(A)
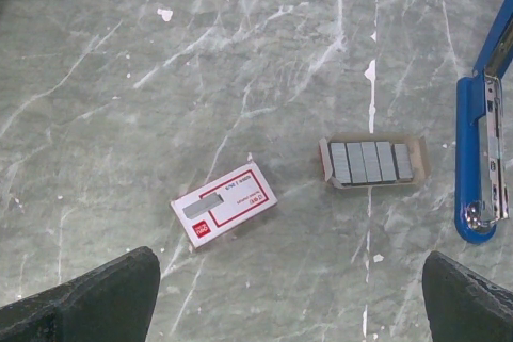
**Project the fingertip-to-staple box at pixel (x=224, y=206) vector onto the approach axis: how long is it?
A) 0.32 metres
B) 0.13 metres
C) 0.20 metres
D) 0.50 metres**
B) 0.13 metres

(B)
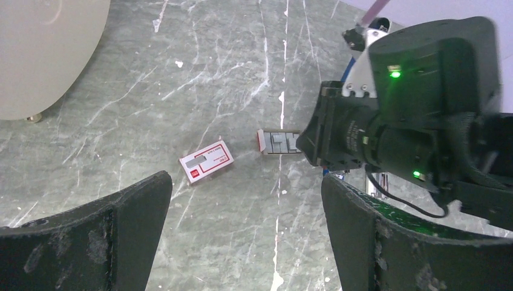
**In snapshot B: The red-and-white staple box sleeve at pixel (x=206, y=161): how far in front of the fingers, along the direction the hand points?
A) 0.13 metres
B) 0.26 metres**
A) 0.13 metres

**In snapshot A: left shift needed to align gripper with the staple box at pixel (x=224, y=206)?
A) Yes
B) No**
A) Yes

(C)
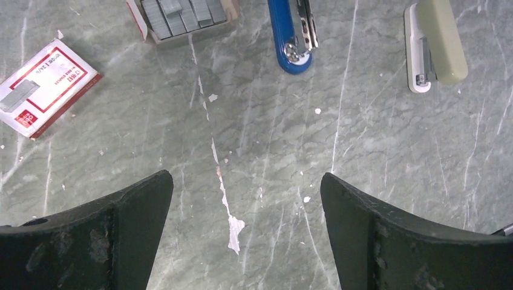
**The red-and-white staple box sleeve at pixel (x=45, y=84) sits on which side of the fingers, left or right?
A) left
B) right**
A) left

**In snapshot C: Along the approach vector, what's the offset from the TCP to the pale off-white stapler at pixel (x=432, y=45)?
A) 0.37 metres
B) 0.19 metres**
B) 0.19 metres

